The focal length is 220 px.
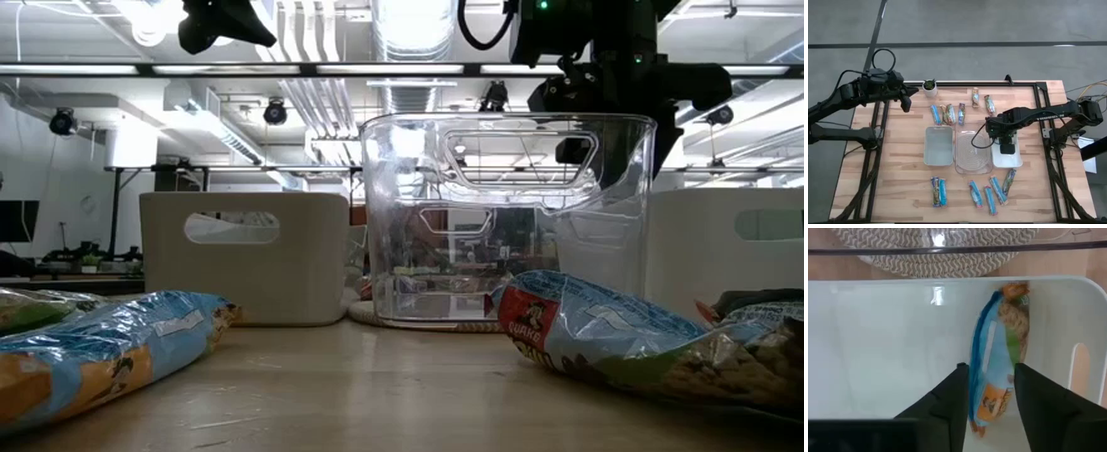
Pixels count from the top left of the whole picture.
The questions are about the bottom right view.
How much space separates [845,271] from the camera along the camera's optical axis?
0.180 metres

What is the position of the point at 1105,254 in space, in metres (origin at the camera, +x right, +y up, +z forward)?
(0.119, 0.069, 0.161)

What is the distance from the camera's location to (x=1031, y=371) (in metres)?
0.094

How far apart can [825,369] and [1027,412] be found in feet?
0.540

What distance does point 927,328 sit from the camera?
18.4 centimetres

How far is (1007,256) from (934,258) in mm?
56

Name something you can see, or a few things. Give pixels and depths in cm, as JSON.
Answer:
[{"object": "white tray", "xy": [864, 346], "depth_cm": 19.2}]

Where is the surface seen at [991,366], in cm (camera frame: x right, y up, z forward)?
(2.7, -2.1, 16.8)

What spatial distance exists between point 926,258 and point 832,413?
14.8 cm

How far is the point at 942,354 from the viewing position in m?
0.189

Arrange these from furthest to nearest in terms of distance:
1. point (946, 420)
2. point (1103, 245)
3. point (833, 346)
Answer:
1. point (833, 346)
2. point (1103, 245)
3. point (946, 420)

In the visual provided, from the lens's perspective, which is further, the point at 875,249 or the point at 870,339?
the point at 870,339

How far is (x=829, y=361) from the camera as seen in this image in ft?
0.614

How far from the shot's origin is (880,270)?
0.174 meters

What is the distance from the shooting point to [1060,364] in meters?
0.189

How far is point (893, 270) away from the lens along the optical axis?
0.562ft

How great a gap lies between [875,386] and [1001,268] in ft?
0.490
